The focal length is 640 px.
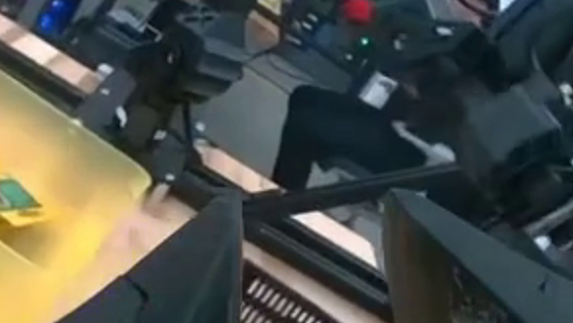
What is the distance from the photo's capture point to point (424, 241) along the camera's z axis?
0.291ft

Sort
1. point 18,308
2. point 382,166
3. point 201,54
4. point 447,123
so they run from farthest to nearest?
point 382,166 → point 201,54 → point 447,123 → point 18,308

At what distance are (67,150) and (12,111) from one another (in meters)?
0.058

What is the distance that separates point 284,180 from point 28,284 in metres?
2.150

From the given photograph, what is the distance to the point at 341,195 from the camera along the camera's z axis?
0.679 m

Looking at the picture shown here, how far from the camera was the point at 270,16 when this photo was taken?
1953 mm

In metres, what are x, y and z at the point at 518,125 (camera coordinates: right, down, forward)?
(0.142, -0.023, 0.395)

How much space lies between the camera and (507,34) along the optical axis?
0.436m

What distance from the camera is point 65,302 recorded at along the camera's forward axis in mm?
453

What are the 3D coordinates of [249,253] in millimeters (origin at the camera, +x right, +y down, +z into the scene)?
(-40, 95, 679)

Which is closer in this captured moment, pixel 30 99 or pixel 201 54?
pixel 30 99

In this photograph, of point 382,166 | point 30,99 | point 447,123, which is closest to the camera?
point 447,123

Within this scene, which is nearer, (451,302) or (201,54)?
(451,302)

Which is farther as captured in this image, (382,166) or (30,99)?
(382,166)

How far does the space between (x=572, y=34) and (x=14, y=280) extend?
1.243ft

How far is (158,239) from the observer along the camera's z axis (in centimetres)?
59.1

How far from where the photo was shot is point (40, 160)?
0.530 m

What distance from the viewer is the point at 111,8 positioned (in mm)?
2932

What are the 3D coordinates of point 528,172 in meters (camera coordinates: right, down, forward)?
(0.146, 0.006, 0.394)

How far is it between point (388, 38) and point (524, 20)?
3.73 inches

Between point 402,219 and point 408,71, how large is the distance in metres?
0.382

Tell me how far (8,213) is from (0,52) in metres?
0.290

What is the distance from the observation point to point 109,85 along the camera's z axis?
2.411 ft
